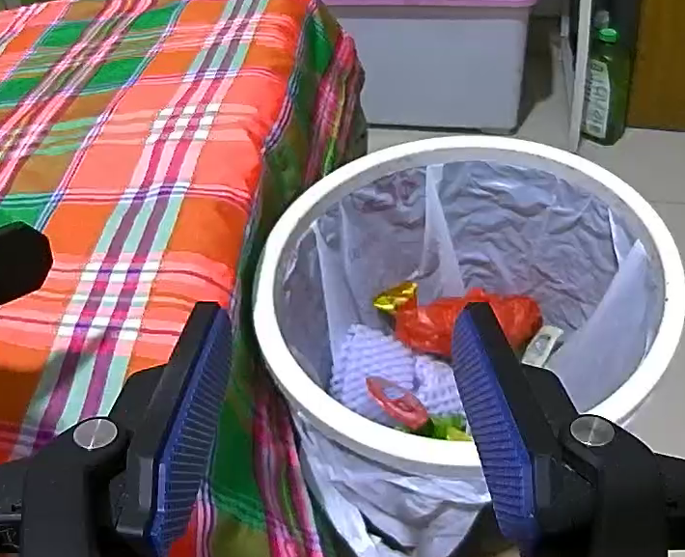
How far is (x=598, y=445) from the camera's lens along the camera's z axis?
8.0 centimetres

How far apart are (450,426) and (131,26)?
0.46 meters

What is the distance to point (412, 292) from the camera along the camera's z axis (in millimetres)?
446

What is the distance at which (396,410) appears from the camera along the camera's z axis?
1.196 ft

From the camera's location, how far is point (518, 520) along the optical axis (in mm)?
79

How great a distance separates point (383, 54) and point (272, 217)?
832 mm

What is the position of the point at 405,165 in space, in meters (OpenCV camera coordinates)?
(0.044, -0.078, 0.405)

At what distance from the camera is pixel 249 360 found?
29.7 cm

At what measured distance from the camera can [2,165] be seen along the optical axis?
1.220 ft

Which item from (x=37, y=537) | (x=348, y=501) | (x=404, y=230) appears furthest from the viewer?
(x=404, y=230)

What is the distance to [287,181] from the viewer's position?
1.306 feet

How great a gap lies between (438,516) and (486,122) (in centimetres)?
102.0

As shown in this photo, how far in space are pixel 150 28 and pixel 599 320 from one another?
46.4 cm

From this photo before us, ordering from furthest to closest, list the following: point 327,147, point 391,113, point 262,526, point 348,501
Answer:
point 391,113
point 327,147
point 348,501
point 262,526

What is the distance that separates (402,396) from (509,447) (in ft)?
1.01

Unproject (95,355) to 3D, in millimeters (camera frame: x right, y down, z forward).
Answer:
(-110, 38, 250)

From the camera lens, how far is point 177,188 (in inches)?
12.82

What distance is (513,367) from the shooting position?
100 mm

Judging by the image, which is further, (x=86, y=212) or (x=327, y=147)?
(x=327, y=147)

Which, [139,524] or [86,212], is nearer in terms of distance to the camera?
[139,524]

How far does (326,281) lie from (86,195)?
16.5 centimetres

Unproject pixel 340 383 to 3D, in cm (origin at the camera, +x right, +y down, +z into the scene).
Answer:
(-0.2, 7.1, 39.4)

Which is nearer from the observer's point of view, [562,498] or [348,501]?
[562,498]
